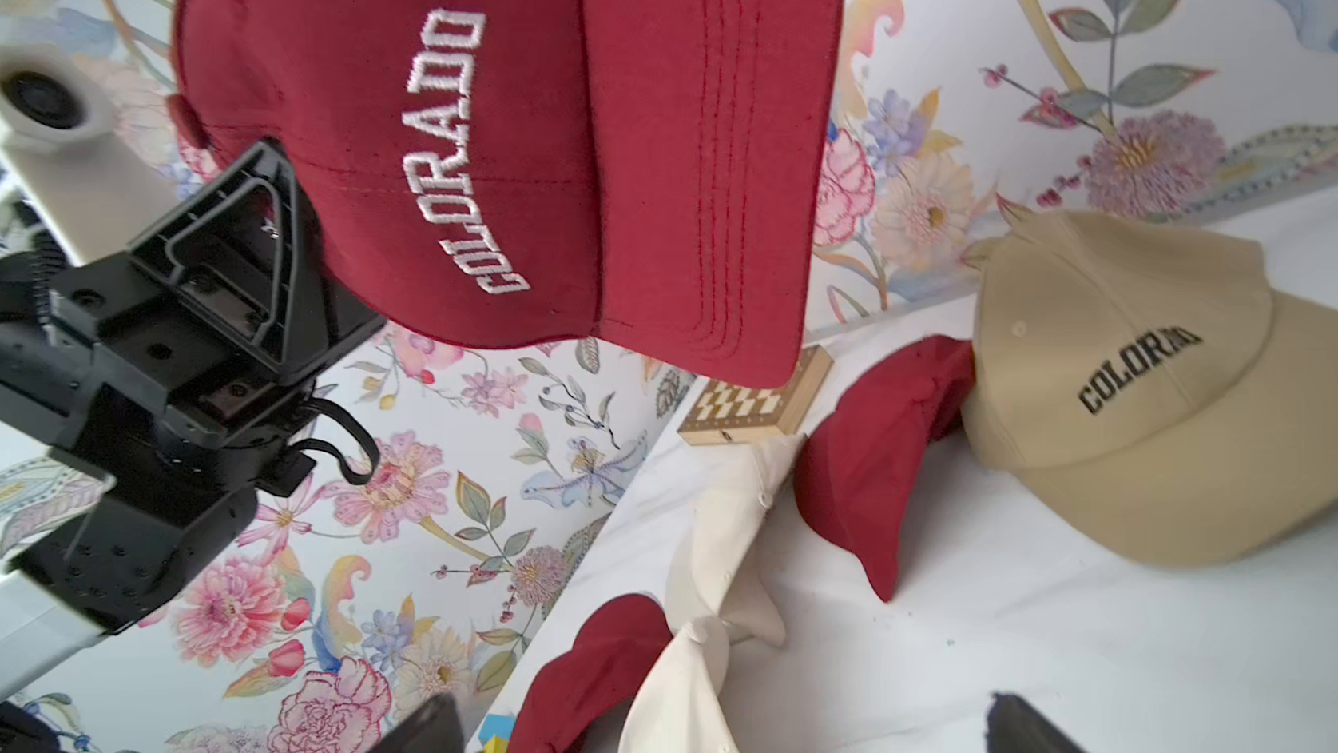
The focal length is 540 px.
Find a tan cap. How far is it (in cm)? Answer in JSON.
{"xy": [1183, 400], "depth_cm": 29.2}
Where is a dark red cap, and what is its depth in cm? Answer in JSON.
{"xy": [592, 677], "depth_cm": 46.6}
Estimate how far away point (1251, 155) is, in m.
0.404
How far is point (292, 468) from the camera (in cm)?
30.4
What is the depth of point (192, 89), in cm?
17.6
